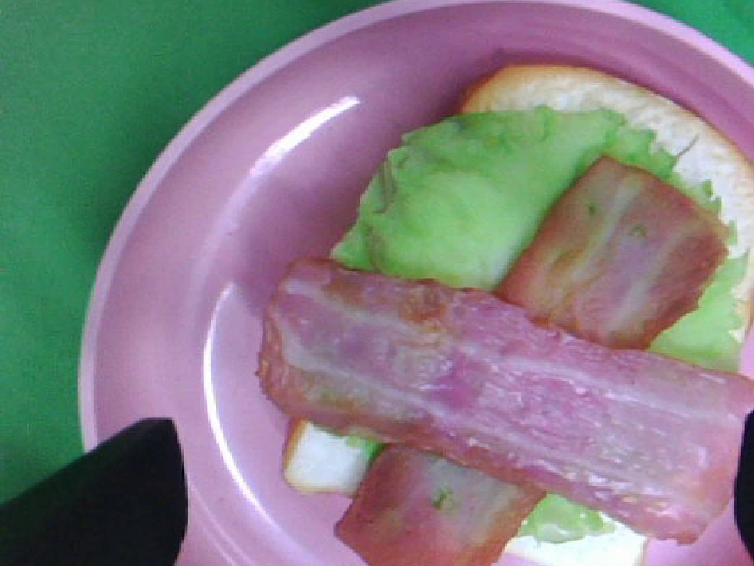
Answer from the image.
Between the round pink plate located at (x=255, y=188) and the bacon strip located at (x=423, y=365), my fingertips are closest to the bacon strip.
